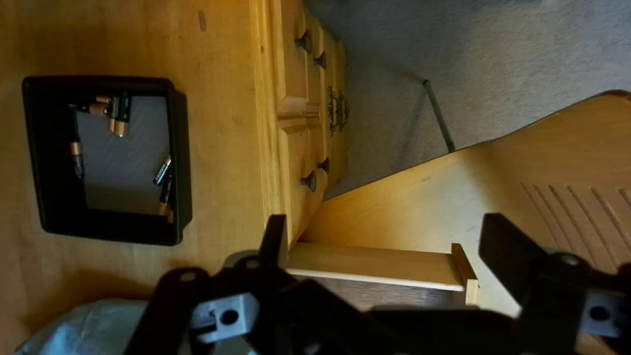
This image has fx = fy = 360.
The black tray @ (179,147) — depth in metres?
0.375 m
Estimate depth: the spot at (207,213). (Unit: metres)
0.420 m
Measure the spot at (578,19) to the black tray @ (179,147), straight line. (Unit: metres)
1.058 m
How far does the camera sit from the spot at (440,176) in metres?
0.719 m
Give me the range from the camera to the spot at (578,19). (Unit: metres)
0.933 m
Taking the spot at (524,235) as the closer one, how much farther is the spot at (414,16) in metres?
0.880 m
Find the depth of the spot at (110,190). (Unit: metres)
0.435 m
